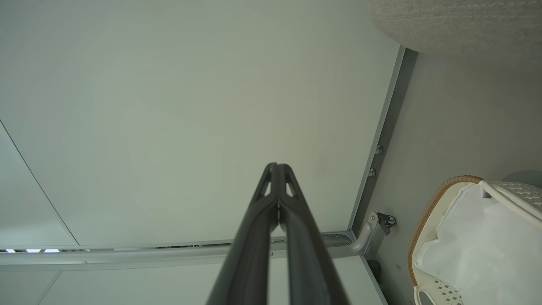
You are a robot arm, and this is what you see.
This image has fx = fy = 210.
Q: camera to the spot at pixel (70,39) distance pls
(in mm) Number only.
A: 480
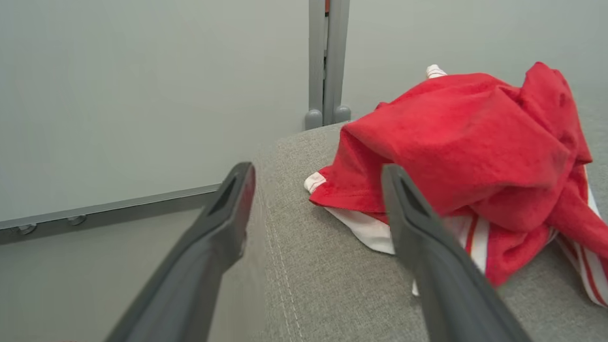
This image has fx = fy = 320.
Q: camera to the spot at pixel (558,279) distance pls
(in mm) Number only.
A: 215
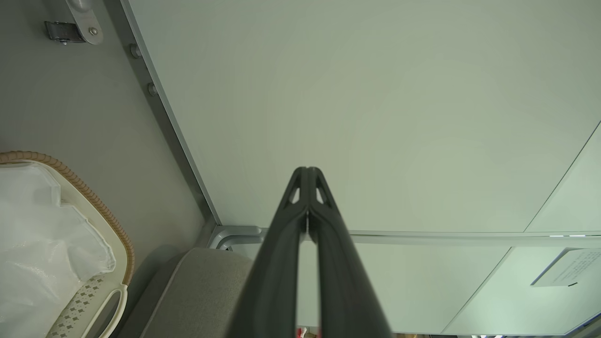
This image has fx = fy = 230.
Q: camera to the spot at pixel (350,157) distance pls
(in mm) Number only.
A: 659
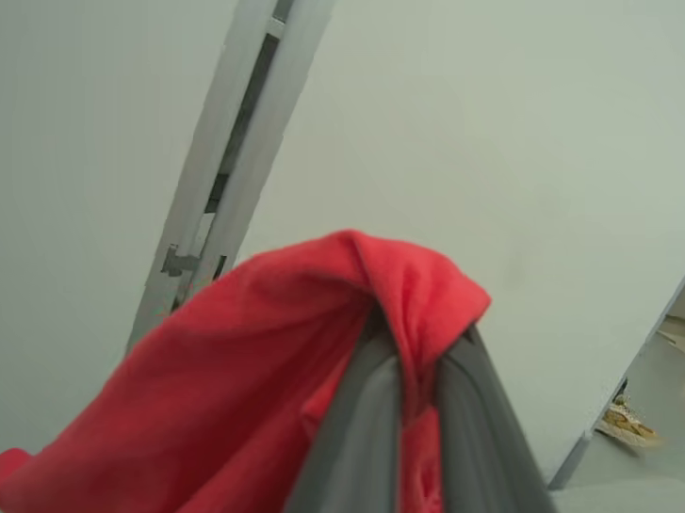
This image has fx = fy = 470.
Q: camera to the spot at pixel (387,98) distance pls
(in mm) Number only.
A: 532
